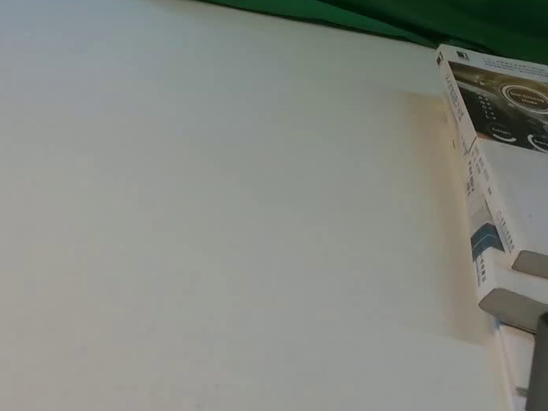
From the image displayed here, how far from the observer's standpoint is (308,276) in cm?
29.5

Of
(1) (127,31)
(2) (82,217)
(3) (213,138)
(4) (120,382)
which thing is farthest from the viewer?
(1) (127,31)

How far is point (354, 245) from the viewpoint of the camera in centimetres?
31.8

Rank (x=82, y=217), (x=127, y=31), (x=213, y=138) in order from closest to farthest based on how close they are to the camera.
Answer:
1. (x=82, y=217)
2. (x=213, y=138)
3. (x=127, y=31)

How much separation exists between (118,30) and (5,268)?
0.744 ft

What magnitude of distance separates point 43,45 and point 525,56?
352 millimetres

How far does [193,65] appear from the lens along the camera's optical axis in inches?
17.05

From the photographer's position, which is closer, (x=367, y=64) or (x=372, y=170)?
(x=372, y=170)

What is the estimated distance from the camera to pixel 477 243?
0.308 m

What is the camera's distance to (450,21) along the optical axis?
1.759 ft

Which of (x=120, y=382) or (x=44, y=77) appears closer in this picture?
(x=120, y=382)

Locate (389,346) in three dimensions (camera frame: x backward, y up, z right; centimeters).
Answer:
(-27.2, -5.3, 4.4)

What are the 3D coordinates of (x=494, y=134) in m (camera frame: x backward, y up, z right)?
(-0.357, 0.036, 0.112)

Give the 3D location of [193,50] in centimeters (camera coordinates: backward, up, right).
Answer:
(-45.2, 9.8, -5.0)

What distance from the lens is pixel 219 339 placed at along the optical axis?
0.846 ft

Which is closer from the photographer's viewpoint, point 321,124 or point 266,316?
point 266,316

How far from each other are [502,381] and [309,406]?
7.9cm

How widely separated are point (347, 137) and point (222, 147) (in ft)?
0.253

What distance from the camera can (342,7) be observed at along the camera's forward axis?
53.3cm

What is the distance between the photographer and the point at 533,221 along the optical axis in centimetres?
30.2

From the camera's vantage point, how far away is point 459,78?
0.401 m

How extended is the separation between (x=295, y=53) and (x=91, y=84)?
0.489 ft

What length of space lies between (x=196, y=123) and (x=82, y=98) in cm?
5.9
